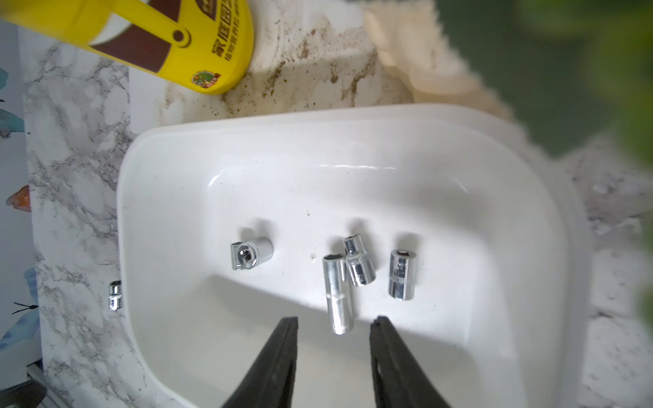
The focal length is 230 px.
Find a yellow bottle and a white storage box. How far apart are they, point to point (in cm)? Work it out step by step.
Yellow bottle: pixel (159, 38), depth ≈ 11.5 cm
White storage box: pixel (123, 198), depth ≈ 15.7 cm
Offset in the image plane ≈ 9.3 cm
Depth offset = 15.7 - 11.5 = 4.2 cm
Distance = √(offset in the image plane² + depth offset²) = √(9.3² + 4.2²) = 10.2 cm
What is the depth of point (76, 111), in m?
0.301
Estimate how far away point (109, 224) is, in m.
0.290
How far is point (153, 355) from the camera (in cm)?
16.5
